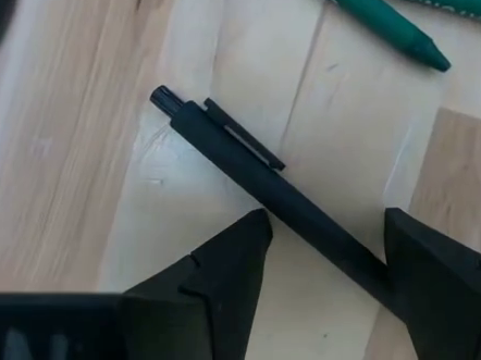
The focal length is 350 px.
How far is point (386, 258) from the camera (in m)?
0.09
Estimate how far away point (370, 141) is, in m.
0.09
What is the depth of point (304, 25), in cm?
8.4
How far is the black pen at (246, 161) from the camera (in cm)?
9.0
